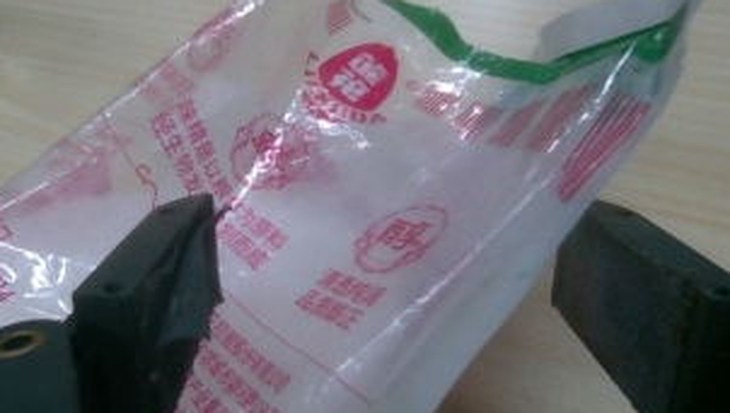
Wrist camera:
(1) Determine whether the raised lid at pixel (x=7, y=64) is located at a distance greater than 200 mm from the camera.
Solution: I can't find the raised lid in this picture.
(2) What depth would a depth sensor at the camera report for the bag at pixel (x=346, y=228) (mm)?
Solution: 113 mm.
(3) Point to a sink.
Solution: I can't tell, because I don't see any sink.
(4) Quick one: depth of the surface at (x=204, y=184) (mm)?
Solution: 113 mm.
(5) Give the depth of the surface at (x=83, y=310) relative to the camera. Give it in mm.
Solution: 62 mm.
